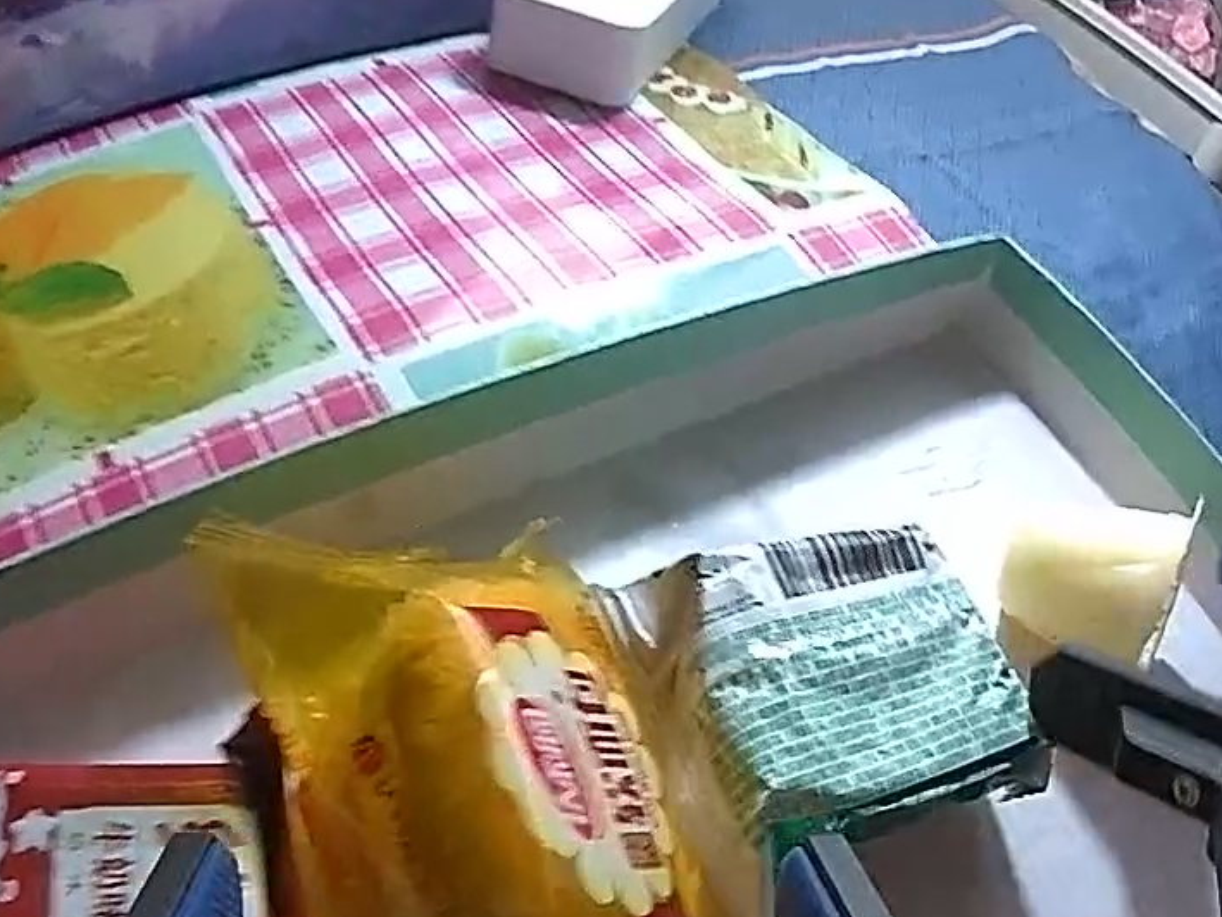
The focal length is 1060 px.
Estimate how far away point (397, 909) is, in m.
0.135
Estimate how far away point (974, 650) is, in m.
0.174
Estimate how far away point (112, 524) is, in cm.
17.1
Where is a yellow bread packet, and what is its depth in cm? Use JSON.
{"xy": [500, 888], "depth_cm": 12.7}
